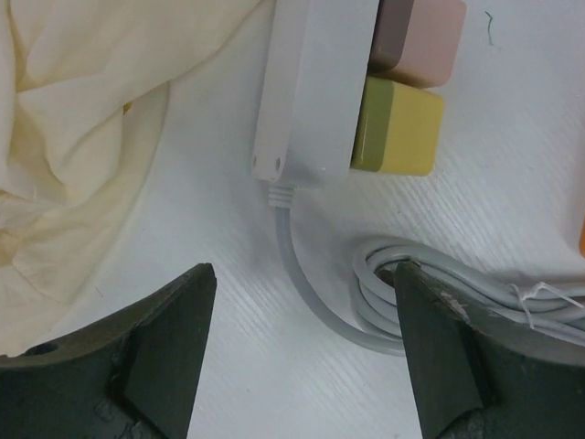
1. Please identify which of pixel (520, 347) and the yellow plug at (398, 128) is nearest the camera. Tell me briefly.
Looks like pixel (520, 347).
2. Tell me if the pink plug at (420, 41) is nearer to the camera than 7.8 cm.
No
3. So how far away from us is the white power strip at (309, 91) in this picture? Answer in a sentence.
Its depth is about 15.7 cm.
